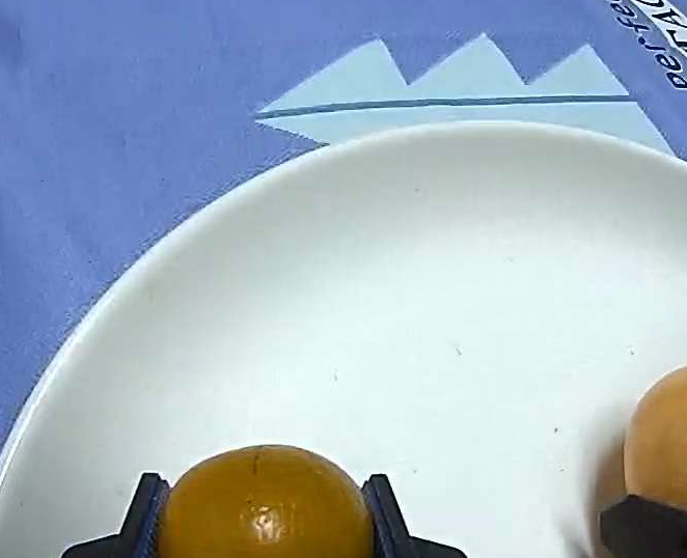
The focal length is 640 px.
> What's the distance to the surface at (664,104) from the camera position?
Close to 25 cm.
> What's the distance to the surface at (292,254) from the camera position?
The surface at (292,254) sits about 15 cm away.
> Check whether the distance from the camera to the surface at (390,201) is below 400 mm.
yes
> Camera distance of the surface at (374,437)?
Estimated at 14 cm.
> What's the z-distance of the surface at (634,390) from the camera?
Looks like 16 cm.
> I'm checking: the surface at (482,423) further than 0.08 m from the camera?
yes
